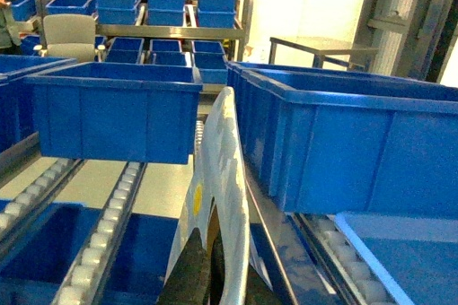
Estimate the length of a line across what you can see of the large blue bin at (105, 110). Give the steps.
Real size: about 31.9 cm
Endpoints: (35, 107), (195, 115)
Size in pixels = sqrt((195 - 35)^2 + (115 - 107)^2) = 160 px
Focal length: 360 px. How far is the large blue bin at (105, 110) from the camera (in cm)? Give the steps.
Depth = focal length * real size / size in pixels = 360 * 31.9 / 160 = 71.8 cm
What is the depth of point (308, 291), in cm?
36.1
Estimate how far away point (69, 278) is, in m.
0.41
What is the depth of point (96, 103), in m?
0.71
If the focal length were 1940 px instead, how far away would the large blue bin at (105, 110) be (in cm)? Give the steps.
Depth = focal length * real size / size in pixels = 1940 * 31.9 / 160 = 386.8 cm
